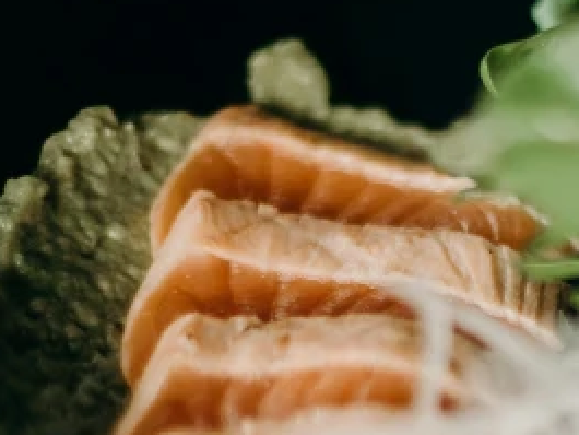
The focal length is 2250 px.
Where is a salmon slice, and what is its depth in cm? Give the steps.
Location: (317, 272)
Opposite edges: (143, 280), (553, 289)
Apparent size = sqrt((553 - 143)^2 + (289 - 280)^2) = 410 px
Actual size: about 6.0 cm
Distance = focal length * actual size / apparent size = 2250 * 6.0 / 410 = 32.9 cm
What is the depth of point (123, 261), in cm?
35.4
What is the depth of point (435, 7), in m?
0.372
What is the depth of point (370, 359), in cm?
30.8
